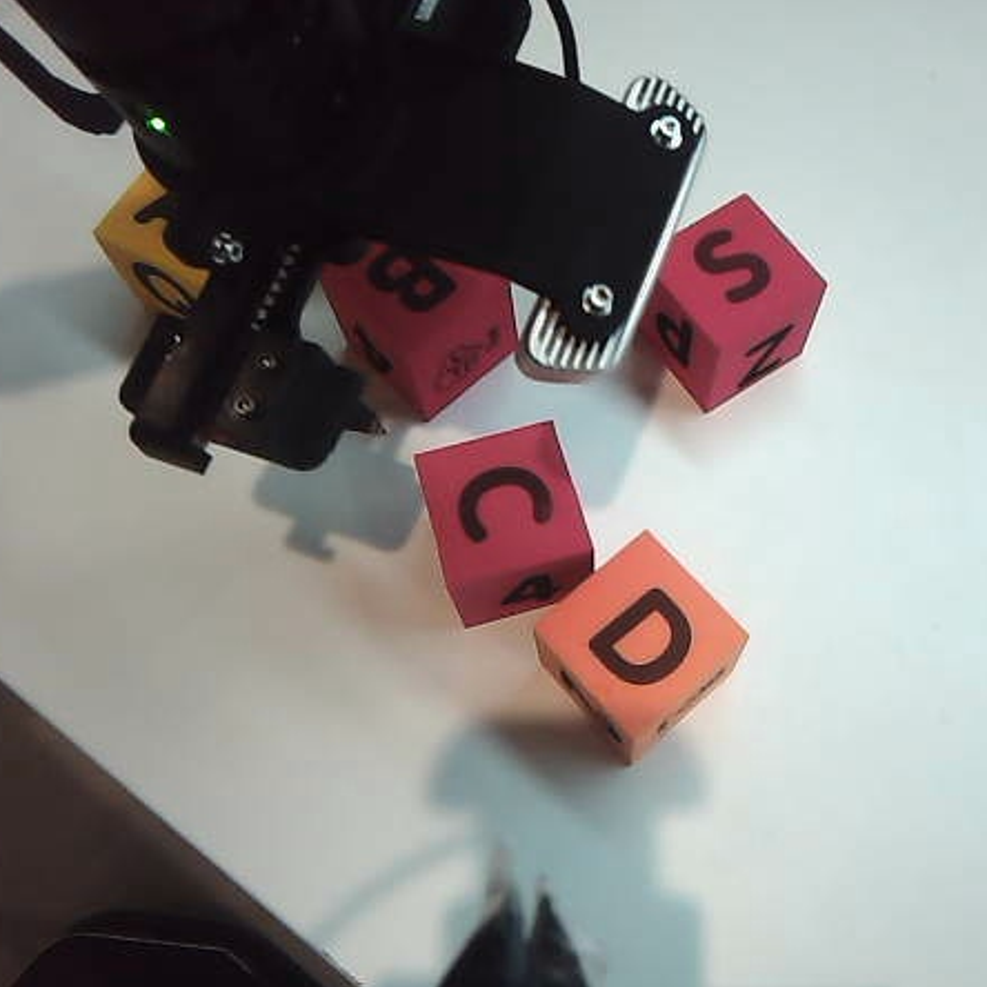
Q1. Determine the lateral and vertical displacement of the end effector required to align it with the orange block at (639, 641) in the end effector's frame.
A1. Aligning the claw with the orange block at (639, 641) in the gripper's frame takes 1.1 cm right and 12.0 cm down.

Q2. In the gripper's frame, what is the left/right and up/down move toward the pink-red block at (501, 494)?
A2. It's 3.6 cm left and 8.8 cm down in the gripper's frame.

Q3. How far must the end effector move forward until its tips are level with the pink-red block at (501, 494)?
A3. Still 23.4 cm.

